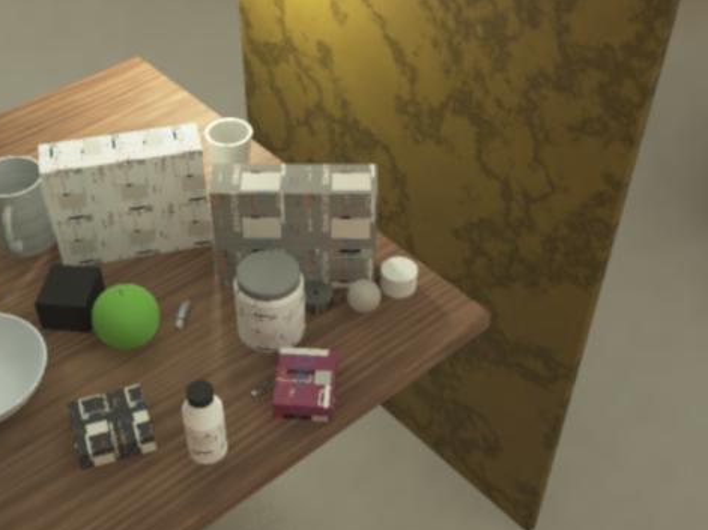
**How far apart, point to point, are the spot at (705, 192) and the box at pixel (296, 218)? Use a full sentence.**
The Euclidean distance from the spot at (705, 192) to the box at pixel (296, 218) measures 6.1 ft.

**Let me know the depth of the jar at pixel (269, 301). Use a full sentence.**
The jar at pixel (269, 301) is at a depth of 3.9 ft.

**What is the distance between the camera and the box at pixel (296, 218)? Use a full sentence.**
Seen from the camera, the box at pixel (296, 218) lies at a depth of 4.1 ft.

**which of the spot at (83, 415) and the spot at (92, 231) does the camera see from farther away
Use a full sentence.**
Between the spot at (83, 415) and the spot at (92, 231), the more distant from the lens is the spot at (92, 231).

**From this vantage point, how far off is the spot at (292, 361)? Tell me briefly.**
The depth of the spot at (292, 361) is 3.9 ft.

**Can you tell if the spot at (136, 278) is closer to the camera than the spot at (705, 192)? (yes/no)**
yes

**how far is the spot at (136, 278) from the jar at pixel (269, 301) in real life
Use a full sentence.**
Measured point to point, the jar at pixel (269, 301) and the spot at (136, 278) are 0.8 ft apart.

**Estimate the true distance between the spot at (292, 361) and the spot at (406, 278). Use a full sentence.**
The distance of the spot at (292, 361) from the spot at (406, 278) is about 0.7 ft.

